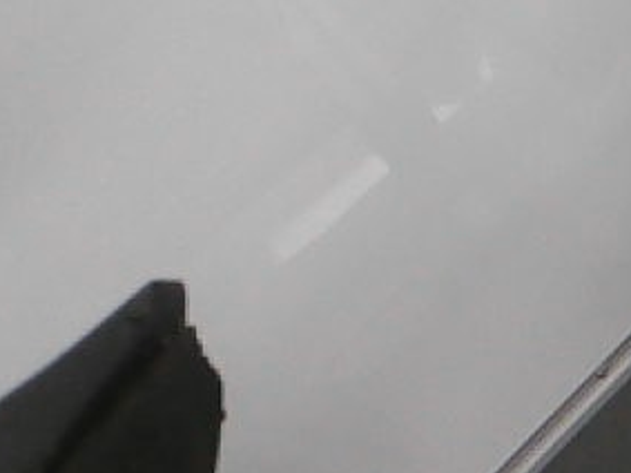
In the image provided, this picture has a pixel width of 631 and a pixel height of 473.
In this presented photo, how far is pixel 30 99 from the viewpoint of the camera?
303 mm

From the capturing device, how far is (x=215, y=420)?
0.117 m

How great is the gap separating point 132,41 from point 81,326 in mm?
86

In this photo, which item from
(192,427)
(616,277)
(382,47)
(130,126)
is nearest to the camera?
(192,427)

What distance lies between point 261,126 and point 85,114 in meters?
0.054

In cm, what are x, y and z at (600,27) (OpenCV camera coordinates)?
(10.3, -7.5, 38.2)

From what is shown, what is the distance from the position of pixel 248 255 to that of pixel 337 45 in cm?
7.2

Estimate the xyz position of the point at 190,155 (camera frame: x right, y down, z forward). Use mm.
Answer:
(-37, -24, 330)

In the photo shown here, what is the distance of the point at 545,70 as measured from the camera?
0.378 meters

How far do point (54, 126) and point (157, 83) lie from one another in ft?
0.098

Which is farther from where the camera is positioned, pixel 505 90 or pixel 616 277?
pixel 616 277

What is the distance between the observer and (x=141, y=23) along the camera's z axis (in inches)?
12.09

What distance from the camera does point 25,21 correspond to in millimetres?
293

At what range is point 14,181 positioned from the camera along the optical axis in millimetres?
310

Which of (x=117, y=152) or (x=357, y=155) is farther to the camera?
(x=357, y=155)

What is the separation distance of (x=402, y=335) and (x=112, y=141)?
5.27 inches

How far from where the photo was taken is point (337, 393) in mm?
393

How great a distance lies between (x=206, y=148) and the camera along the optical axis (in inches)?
13.06

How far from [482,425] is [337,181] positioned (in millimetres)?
132

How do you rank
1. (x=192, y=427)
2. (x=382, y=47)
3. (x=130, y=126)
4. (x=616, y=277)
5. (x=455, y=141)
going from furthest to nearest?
1. (x=616, y=277)
2. (x=455, y=141)
3. (x=382, y=47)
4. (x=130, y=126)
5. (x=192, y=427)

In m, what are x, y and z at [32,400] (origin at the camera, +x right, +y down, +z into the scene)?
(-0.022, 0.013, 0.092)

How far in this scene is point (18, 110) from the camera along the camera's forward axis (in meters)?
0.303

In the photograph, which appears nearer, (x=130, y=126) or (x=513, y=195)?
(x=130, y=126)
